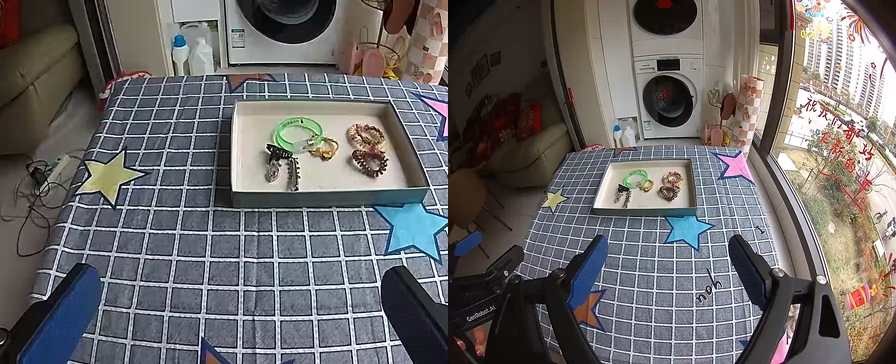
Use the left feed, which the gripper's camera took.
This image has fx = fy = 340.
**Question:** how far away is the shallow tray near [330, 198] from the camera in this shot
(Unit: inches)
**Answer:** about 17.2 inches

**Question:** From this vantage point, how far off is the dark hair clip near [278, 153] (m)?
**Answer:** about 0.504 meters

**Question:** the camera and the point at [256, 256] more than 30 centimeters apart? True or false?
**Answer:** true

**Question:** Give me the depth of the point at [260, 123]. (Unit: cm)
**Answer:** about 57.4 centimeters

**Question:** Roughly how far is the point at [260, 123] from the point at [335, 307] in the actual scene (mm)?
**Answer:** about 336 millimeters

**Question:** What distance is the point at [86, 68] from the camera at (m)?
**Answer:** about 1.464 meters

